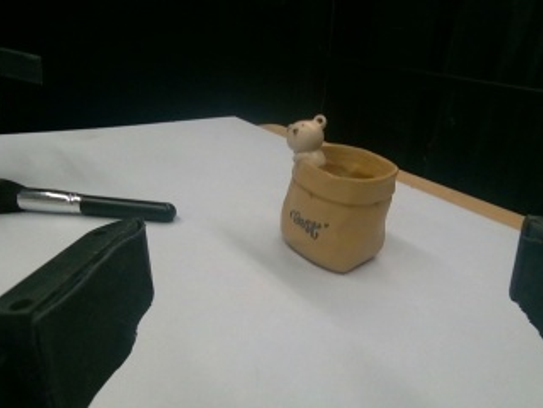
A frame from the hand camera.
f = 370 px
To keep the bristle tuft in the shot while discarding one half, right or left, which half goes?
Answer:
Right.
Is a small rightward camera yaw a good way to centre the bristle tuft?
Answer:
No.
